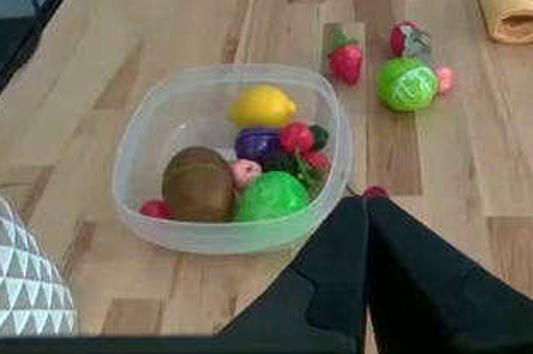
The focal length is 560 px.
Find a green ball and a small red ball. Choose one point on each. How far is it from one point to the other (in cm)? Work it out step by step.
Green ball: at (407, 77), depth: about 46.6 cm
Small red ball: at (153, 209), depth: about 40.3 cm
Gap in the image plane: about 21.9 cm
Depth gap = 46.6 - 40.3 = 6.3 cm
Distance = sqrt(gap in the image plane^2 + depth gap^2) = sqrt(21.9^2 + 6.3^2) = 22.8 cm
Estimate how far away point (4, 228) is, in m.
0.288
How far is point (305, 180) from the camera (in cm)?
40.0
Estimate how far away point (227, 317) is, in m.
0.365
